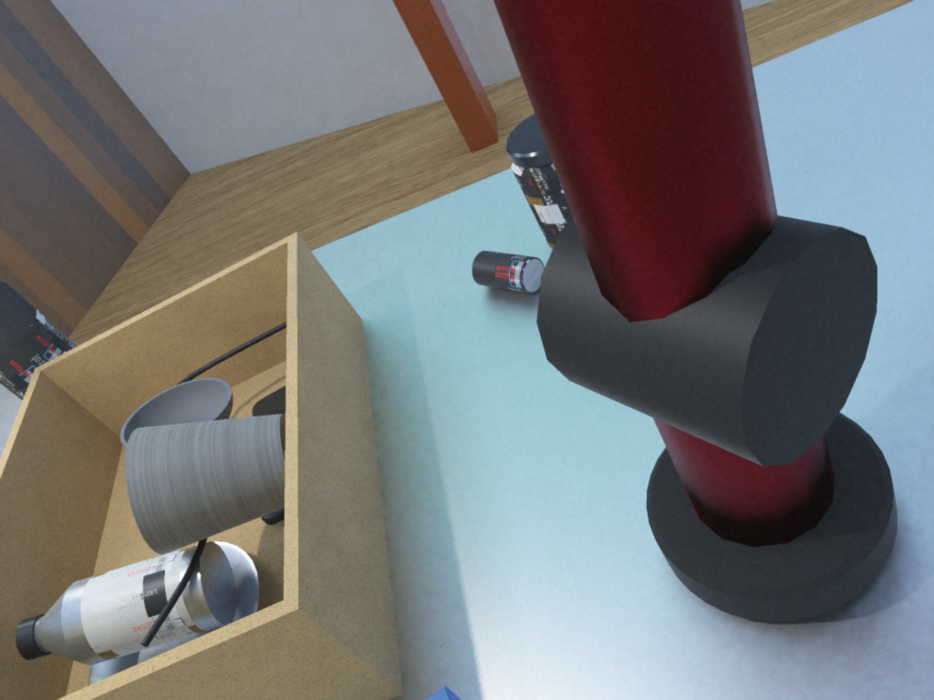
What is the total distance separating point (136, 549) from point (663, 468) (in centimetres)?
48.7

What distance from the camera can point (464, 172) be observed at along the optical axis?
108.54 inches

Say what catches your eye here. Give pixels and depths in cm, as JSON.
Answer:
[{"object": "bottle", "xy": [132, 607], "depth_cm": 56.1}]

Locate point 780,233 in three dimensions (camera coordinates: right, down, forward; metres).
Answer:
(0.123, -0.046, 0.315)

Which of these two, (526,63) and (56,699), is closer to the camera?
(526,63)

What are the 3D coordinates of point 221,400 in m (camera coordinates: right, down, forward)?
(-0.209, 0.043, 0.679)

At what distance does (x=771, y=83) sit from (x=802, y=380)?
55.1 cm

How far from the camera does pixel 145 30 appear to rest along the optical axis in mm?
3347

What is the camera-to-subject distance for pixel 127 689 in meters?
0.46

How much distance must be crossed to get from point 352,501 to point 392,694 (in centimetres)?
13.3

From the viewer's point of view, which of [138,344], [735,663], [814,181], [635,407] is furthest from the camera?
[138,344]

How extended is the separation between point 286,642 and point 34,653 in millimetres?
254

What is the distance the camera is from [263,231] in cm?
314.0

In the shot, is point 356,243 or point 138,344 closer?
point 138,344

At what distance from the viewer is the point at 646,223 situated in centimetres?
29.5

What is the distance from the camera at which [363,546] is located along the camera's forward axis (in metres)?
0.56

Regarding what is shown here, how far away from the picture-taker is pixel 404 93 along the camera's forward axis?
326.3 cm

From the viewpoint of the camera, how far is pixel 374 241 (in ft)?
2.99
